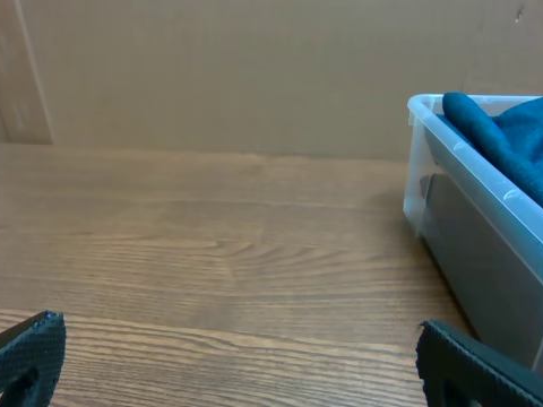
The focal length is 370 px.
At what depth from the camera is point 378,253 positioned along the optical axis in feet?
1.308

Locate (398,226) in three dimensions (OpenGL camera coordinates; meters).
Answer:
(0.148, -0.027, -0.444)

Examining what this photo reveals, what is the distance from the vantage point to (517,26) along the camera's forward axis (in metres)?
0.524

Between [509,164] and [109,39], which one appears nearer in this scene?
[509,164]

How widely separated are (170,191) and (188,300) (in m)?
0.213

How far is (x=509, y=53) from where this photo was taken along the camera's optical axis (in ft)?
1.772

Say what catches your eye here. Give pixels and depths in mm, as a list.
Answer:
- brown cardboard wall (215,68): 564 mm

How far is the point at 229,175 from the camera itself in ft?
1.796

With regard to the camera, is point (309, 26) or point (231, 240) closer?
point (231, 240)

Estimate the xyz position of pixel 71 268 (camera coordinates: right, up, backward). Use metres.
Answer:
(-0.202, -0.066, -0.355)

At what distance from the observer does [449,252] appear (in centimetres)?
35.1

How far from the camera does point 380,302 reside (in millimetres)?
336

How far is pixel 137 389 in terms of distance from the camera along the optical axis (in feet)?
0.820

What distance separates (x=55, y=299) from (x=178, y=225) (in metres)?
0.153

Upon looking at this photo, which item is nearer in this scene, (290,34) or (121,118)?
(290,34)

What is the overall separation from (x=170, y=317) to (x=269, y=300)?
0.292 ft

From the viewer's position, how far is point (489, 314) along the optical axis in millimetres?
284

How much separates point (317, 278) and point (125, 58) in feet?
1.497
